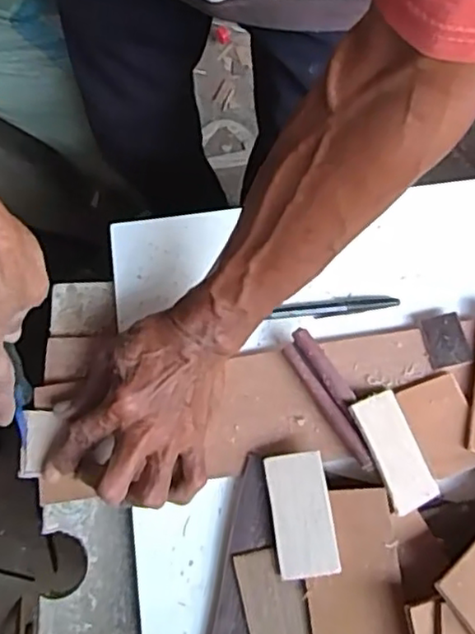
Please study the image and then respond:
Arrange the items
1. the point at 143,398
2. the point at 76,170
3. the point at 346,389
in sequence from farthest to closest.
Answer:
the point at 76,170 > the point at 346,389 > the point at 143,398

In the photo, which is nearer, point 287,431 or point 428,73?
point 428,73

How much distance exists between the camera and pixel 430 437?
465mm

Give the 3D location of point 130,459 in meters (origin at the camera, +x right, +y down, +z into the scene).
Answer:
(-0.069, 0.092, 0.421)

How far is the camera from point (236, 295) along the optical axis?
1.328 ft

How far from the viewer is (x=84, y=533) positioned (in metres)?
0.47

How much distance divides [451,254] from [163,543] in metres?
0.31

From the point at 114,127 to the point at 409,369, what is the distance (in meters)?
0.44

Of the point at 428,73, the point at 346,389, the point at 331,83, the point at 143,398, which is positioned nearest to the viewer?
the point at 428,73

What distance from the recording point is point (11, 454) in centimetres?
102.9

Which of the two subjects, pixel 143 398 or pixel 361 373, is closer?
pixel 143 398

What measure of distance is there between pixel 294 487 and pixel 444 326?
0.543 ft

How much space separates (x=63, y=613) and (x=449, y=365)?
32.2cm

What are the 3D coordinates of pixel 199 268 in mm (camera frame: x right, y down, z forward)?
(-31, -39, 514)

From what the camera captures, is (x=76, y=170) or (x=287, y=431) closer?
(x=287, y=431)

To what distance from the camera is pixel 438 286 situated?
1.660 feet

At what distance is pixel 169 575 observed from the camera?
0.46 metres

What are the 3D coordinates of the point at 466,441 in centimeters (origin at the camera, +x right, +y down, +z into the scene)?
(15.9, 8.6, 46.3)

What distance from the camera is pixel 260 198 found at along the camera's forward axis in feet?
1.19

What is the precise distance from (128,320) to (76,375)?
5.7 centimetres

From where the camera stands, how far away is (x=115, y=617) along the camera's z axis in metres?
0.46

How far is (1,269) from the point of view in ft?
1.13

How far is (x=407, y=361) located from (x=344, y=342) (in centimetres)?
4.8
